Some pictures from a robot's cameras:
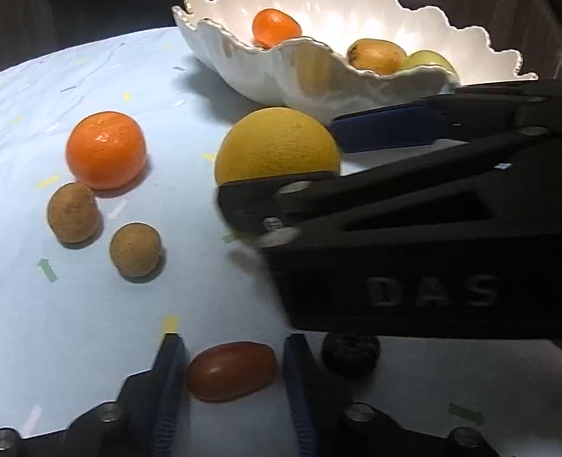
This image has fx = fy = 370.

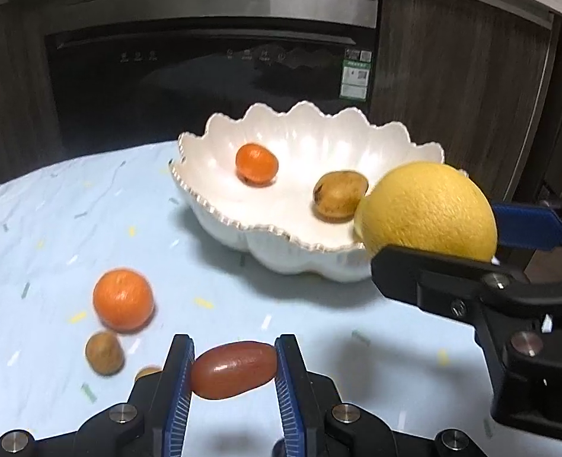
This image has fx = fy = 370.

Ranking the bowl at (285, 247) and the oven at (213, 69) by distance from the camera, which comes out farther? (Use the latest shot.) The oven is further.
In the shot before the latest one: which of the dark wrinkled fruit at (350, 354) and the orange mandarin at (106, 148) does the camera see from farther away the orange mandarin
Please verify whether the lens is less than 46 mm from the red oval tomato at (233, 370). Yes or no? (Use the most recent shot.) no
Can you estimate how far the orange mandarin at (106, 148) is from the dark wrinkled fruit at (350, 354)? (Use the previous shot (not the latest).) That's roughly 144 mm.
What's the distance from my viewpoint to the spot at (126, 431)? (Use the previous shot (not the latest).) 68 mm, roughly.
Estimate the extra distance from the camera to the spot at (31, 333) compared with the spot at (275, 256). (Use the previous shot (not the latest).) I'd say 49 mm.
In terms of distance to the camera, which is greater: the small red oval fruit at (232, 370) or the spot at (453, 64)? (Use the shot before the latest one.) The spot at (453, 64) is further away.
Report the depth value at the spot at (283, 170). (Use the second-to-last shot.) 135 mm or so.
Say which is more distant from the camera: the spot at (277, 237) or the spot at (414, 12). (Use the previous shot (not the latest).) The spot at (414, 12) is the more distant one.
